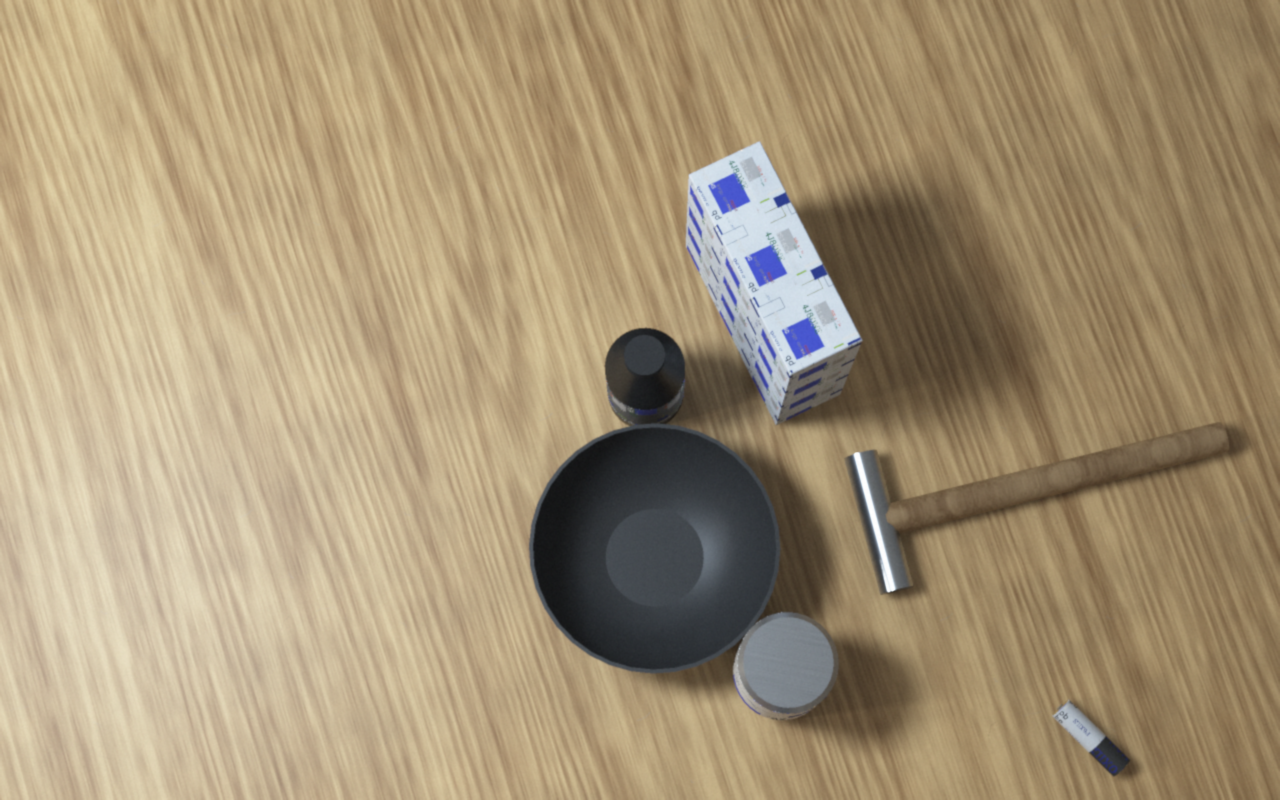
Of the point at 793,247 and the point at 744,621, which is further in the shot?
the point at 744,621

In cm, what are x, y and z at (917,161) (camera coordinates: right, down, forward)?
(22.4, -19.3, 190.4)

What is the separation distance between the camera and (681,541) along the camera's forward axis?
184.6cm

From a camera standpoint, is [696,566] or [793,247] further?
[696,566]

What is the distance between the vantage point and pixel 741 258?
1674 millimetres

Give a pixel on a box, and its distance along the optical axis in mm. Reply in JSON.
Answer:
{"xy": [769, 283], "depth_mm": 1671}

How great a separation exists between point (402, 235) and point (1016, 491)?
529 mm

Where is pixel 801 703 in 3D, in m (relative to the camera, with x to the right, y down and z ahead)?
(0.118, 0.221, 1.717)

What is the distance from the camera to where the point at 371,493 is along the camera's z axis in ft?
6.10

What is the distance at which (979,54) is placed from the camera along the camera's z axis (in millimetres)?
1920

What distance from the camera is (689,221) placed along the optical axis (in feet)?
5.91

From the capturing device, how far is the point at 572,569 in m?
1.83

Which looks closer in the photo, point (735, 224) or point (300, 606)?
point (735, 224)

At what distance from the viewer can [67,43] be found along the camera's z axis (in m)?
1.93

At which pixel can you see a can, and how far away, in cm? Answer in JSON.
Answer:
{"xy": [785, 666], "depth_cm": 172.2}

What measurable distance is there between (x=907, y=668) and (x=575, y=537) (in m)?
0.28

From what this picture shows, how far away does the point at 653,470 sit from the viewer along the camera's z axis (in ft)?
6.04

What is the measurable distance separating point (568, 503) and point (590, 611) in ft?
0.28

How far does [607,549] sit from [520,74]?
39.6cm
